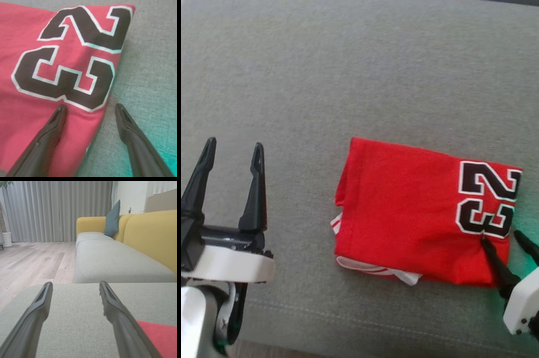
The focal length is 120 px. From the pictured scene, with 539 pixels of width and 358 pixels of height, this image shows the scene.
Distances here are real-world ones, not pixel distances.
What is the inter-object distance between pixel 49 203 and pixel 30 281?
9.680 ft

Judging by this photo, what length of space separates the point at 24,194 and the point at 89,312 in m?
4.069

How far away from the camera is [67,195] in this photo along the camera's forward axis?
335.3 centimetres

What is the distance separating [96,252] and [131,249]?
0.352 m

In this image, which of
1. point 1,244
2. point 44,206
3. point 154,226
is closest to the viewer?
point 154,226

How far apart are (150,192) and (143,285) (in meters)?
1.756

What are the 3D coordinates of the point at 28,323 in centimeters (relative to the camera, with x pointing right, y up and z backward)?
(-3.1, -2.8, -5.9)

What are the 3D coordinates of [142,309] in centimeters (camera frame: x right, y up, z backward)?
(14.8, -10.9, -33.7)

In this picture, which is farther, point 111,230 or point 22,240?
point 22,240

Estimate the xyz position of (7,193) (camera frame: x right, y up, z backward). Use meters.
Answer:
(-2.265, 2.158, -3.157)

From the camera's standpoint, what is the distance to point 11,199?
3.220 meters

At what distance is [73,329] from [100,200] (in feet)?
12.686

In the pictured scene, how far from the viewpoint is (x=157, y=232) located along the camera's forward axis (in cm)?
96.8

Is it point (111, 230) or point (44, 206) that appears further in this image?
point (44, 206)

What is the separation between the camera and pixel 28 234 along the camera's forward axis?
3.609m

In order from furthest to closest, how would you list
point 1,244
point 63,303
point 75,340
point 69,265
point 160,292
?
point 1,244, point 69,265, point 160,292, point 63,303, point 75,340

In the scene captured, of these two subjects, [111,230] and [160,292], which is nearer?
[160,292]

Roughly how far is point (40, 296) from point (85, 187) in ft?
13.011

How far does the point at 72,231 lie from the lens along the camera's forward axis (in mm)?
3721

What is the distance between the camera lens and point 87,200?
3.465 metres

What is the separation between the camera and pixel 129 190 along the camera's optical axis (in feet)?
7.635

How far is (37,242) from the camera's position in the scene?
3709mm

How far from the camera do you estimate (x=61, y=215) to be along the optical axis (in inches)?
138.77
